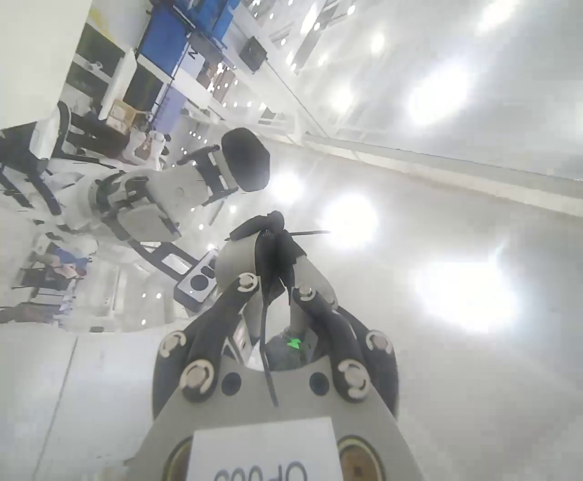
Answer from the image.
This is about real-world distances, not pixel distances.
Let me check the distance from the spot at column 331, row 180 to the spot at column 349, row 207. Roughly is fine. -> Around 0.9 m, point to point.
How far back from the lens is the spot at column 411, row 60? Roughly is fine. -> 3.5 m from the camera.
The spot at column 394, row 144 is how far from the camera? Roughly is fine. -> Approximately 3.6 m.
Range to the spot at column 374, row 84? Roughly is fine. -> 4.0 m, roughly.
